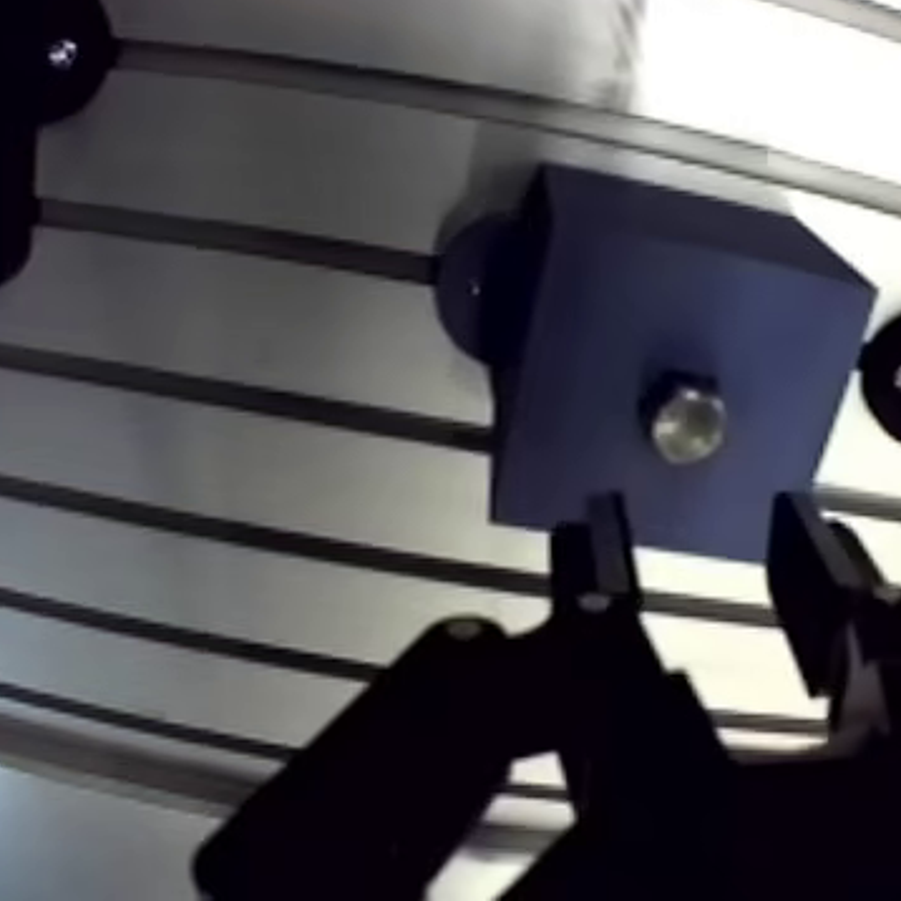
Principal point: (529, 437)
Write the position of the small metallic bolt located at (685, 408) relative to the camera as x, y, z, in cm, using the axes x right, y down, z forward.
[3.3, -0.6, 20.4]
